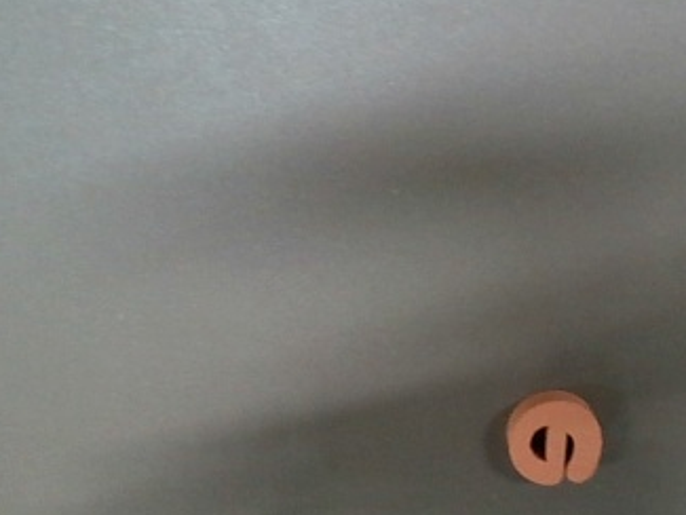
Quick one: depth of point (13, 368) (centimeters)?
The depth is 22.7cm.

How far away from the viewer does point (77, 108) sit (centimeters)?
Roughly 21.0cm.

What's the distance to point (41, 513) from the camera position (centimeters)?
Its depth is about 23.7cm.

distance camera point (613, 229)
Measure in centimeters.
I'd estimate 20.9cm.

Say the depth of point (197, 385). Measure in centimeters.
Around 22.6cm.

Check whether the distance from the camera to point (201, 153) is below 12cm.
No

Distance of point (475, 102) from the lens (centimeters)?
20.4cm, roughly.

